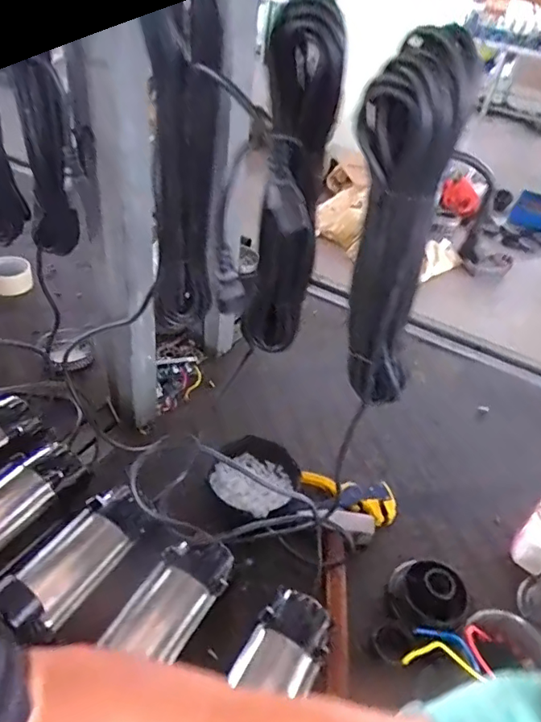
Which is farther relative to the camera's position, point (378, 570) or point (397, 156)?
point (378, 570)

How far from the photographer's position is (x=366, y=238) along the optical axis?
1.436ft

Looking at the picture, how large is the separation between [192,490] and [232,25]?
2.083 ft

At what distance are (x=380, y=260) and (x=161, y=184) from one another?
24.5 cm

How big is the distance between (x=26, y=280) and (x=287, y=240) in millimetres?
861

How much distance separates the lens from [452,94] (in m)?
0.35

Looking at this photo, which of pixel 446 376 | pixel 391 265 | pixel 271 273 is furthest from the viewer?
pixel 446 376

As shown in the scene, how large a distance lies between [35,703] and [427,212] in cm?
41.9

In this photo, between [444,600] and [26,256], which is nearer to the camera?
[444,600]

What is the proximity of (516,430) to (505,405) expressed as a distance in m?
0.05

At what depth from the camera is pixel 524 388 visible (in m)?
1.04

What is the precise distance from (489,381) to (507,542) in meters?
0.35

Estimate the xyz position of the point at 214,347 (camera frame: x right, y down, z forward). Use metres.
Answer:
(-0.113, -0.027, 1.076)

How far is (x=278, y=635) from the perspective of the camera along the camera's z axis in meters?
0.61

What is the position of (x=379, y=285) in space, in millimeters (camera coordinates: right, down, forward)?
(94, -65, 458)

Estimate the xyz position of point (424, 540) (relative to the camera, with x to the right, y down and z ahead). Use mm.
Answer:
(232, 270, 803)

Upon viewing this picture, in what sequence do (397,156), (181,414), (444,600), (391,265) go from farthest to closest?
(181,414) → (444,600) → (391,265) → (397,156)

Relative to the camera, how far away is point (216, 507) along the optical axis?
79.7 centimetres

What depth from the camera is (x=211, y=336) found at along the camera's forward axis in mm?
1044

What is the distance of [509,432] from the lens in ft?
3.42

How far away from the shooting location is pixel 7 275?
1189mm

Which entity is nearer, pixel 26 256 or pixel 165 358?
pixel 165 358

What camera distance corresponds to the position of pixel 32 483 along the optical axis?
0.70m
